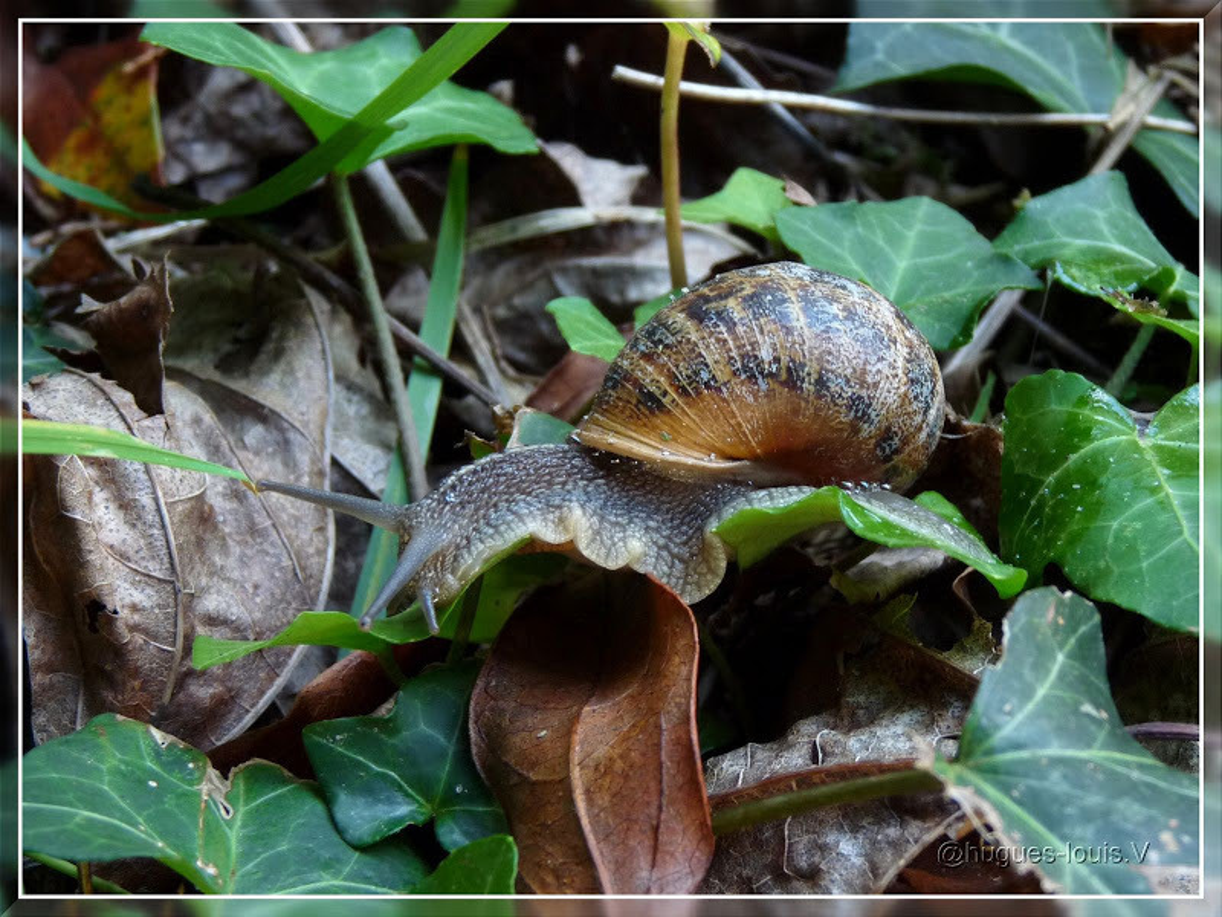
### The green grass blade @ (324, 152) vs the thin twig @ (882, 110): is the first one nearer the camera? True or false?
True

### Is the decaying leaf @ (179, 521) nearer to the camera than the point at (1082, 142), or the other way round?
The decaying leaf @ (179, 521)

### How far away from the viewer does the point at (1011, 767) sit?
~3.8 inches

